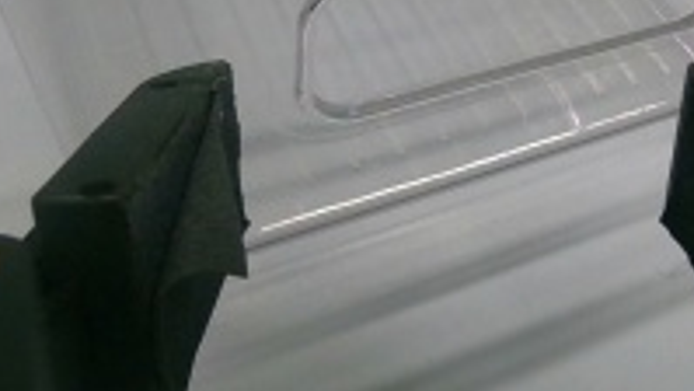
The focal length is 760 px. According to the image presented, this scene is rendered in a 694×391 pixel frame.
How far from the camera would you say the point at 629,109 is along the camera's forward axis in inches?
6.79

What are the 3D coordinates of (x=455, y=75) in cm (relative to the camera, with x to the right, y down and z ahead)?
(2.5, -2.8, 17.4)

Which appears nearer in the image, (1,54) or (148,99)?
(148,99)

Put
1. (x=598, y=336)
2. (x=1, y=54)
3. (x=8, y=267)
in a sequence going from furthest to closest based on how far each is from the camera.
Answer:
(x=1, y=54) → (x=598, y=336) → (x=8, y=267)

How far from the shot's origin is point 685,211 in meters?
0.099

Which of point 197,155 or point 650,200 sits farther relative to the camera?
point 650,200

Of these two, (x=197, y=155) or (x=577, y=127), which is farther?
(x=577, y=127)

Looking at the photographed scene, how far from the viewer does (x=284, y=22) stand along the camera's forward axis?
99mm

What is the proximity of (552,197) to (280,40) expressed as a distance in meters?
0.081

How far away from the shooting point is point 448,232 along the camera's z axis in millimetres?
153

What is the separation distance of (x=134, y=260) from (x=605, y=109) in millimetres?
129

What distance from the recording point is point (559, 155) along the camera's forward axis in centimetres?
16.5

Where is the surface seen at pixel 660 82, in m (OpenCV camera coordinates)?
(0.078, -0.028, 0.179)

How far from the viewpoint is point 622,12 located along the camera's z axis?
7.50 inches

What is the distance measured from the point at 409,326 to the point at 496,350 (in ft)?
0.055

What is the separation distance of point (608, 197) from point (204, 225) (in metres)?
0.102

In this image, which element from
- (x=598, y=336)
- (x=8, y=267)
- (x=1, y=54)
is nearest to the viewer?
(x=8, y=267)

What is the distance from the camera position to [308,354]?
0.451 ft

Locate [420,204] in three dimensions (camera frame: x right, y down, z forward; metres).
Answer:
(0.015, 0.002, 0.155)

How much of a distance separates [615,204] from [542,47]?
45 millimetres

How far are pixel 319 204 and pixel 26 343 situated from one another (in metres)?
0.090

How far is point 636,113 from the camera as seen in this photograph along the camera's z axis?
0.564ft

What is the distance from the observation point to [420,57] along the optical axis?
0.574ft
